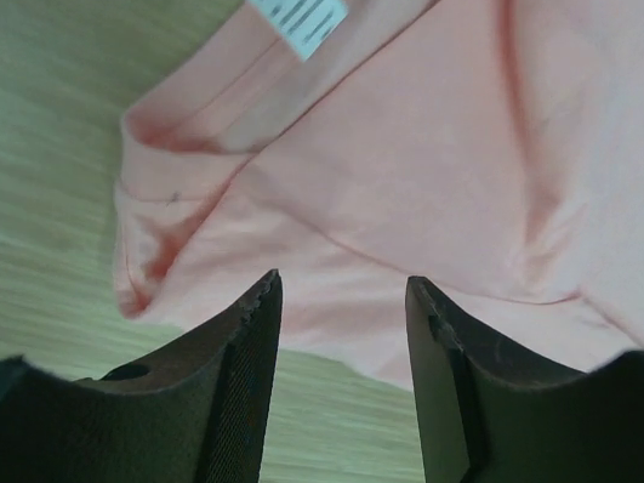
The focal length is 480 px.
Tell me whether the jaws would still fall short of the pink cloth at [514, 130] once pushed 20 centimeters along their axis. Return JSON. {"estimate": false}
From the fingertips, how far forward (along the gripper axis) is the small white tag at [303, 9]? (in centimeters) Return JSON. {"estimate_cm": 8.7}
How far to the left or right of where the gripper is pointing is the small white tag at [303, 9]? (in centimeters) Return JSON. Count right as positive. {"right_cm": -1.5}
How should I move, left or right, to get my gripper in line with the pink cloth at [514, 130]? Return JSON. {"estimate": "right"}
